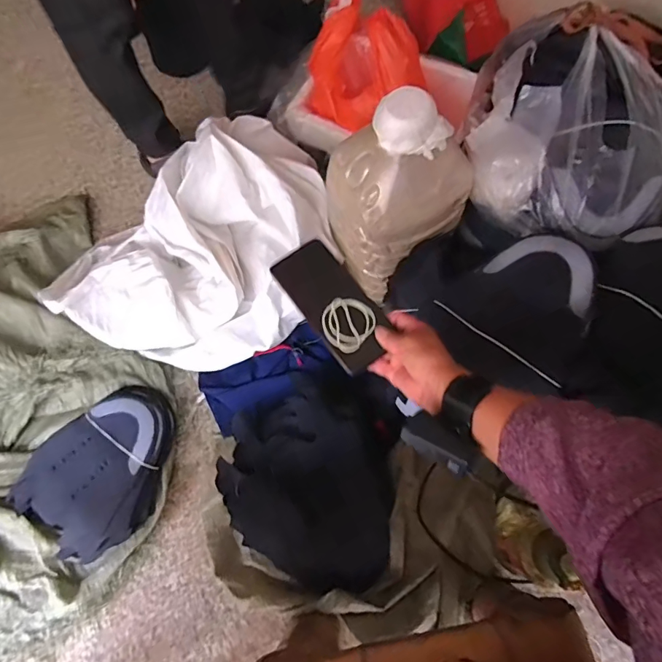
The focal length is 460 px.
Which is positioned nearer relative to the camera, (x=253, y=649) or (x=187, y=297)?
(x=253, y=649)

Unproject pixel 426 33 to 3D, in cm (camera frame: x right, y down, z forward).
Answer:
(24.1, -74.9, 115.2)

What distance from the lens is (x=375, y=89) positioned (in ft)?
2.679

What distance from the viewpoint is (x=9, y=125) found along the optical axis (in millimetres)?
1163

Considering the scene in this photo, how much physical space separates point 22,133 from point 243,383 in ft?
2.991

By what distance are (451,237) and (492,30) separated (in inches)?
32.32

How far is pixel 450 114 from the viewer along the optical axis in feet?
2.954

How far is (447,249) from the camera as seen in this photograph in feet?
2.543

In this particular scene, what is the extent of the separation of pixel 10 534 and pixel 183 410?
1.112 feet

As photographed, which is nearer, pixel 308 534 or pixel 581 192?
pixel 581 192

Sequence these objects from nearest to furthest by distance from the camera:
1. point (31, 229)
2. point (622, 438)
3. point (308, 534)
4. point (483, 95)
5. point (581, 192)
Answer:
point (622, 438) → point (581, 192) → point (308, 534) → point (483, 95) → point (31, 229)

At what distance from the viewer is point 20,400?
2.716ft

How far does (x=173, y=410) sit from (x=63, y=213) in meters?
0.495

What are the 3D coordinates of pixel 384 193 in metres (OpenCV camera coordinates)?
(0.074, -0.191, 0.636)

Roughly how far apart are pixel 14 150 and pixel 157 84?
1.265 ft

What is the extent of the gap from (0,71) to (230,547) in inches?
53.56

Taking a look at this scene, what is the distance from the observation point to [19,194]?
1.059 meters

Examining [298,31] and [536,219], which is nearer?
[536,219]

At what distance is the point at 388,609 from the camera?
0.658 meters

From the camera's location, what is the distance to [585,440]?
332 mm

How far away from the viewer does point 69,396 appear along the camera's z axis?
2.730 feet

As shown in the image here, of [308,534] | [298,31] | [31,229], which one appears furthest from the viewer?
[298,31]

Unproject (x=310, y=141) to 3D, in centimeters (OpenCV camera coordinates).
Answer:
(-4.2, -38.6, 93.5)
